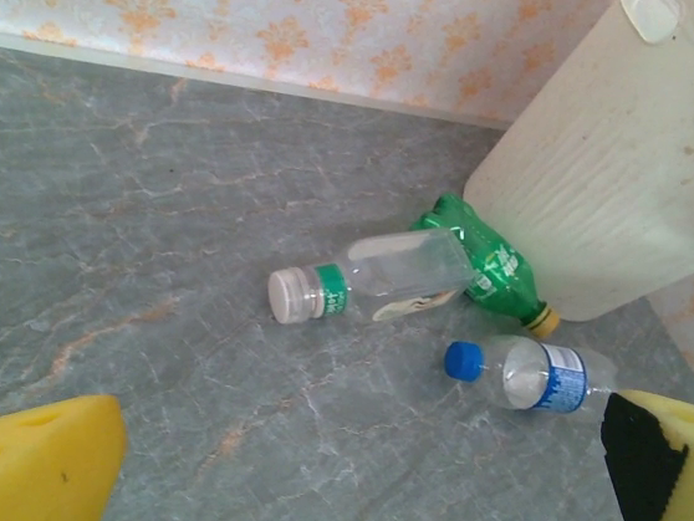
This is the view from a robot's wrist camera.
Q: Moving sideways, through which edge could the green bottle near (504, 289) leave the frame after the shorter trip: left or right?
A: right
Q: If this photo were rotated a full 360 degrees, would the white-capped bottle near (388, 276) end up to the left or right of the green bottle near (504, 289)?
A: left
